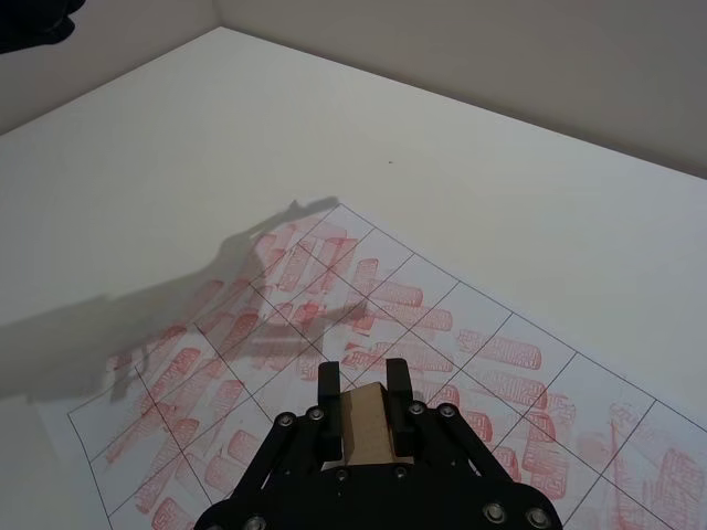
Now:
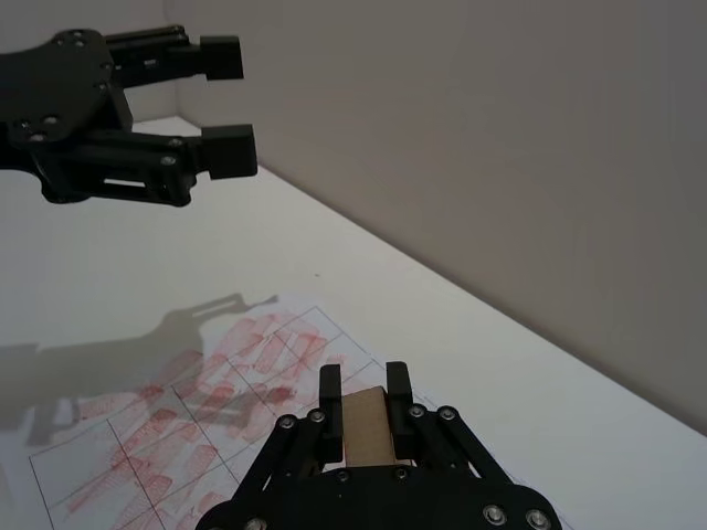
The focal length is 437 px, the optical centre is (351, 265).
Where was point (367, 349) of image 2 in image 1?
[404, 241]
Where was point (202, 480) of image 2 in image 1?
[230, 419]
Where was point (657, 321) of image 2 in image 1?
out of view
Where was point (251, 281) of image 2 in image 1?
[269, 192]
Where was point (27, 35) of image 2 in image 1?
out of view
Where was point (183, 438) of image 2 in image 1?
[209, 376]
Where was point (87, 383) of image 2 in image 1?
[116, 333]
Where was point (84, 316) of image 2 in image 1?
[109, 266]
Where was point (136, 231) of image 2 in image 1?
[151, 168]
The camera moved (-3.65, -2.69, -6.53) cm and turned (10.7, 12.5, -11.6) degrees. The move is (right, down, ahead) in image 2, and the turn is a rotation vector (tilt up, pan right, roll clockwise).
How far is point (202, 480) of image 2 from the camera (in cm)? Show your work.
In image 1: (230, 419)
Lens distortion: small
Corrected for the turn = (230, 419) rotated by (-10.7, -12.5, 11.6) degrees = (57, 496)
Parallax in x = 57 - 202 = -145 px
Pixels from centre = 57 - 351 = -294 px
Depth = (focal length * move right - pixels from centre * move ahead) / parallax = (437 * (-3.65) - (-294) * (-6.53)) / (-145) = (-1595.05 - 1919.82) / (-145) = -3514.87 / (-145) = 24.2 cm
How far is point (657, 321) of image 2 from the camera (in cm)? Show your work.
In image 1: out of view, so can't triangulate
Depth by eye ~ 27.1 cm
